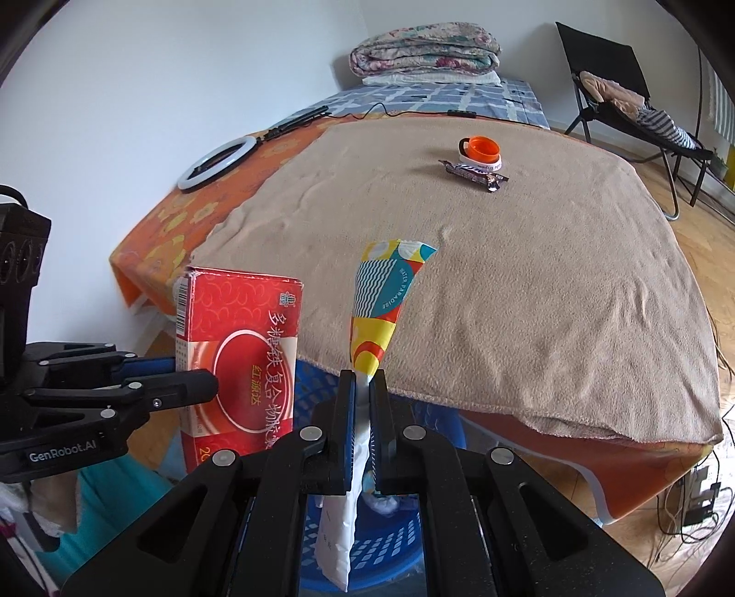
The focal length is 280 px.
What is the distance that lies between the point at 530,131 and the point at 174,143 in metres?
0.941

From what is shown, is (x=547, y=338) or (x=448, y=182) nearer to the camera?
(x=547, y=338)

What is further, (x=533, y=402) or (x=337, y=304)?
(x=337, y=304)

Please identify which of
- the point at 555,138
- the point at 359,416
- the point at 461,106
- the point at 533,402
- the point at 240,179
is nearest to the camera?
the point at 359,416

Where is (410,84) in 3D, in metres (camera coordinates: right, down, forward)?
(0.232, -1.041, 1.021)

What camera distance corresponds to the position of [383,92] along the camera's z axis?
36.14 inches

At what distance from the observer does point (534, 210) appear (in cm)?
26.4

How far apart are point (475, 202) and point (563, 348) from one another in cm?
19.1

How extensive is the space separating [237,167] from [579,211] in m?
0.688

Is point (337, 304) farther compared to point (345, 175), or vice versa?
point (345, 175)

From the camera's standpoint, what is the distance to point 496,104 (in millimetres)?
641

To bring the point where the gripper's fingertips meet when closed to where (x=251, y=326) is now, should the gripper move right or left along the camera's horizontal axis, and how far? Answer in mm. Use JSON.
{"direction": "left", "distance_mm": 65}

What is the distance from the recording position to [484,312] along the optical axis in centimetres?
20.5

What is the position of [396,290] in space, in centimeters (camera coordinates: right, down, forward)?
(1.4, -0.6, 11.6)

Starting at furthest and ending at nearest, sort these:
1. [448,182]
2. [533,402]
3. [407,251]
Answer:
1. [448,182]
2. [533,402]
3. [407,251]

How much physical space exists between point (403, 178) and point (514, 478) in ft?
1.175

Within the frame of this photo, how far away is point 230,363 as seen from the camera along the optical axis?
0.146 m

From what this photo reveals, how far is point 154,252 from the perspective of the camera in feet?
1.420

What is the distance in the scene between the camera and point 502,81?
3.307 ft

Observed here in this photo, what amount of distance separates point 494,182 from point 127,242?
81.8cm

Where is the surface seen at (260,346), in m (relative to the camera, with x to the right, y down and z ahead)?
(-0.060, 0.024, 0.159)

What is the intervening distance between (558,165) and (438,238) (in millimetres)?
289

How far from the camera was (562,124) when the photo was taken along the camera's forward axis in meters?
1.168

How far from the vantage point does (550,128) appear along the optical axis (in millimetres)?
1219

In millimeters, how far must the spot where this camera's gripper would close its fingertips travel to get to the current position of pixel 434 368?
79

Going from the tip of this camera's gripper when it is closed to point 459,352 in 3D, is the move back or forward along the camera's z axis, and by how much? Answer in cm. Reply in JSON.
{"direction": "forward", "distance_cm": 6.2}

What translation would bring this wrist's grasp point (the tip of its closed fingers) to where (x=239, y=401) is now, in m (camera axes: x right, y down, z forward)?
(-0.074, 0.021, 0.022)
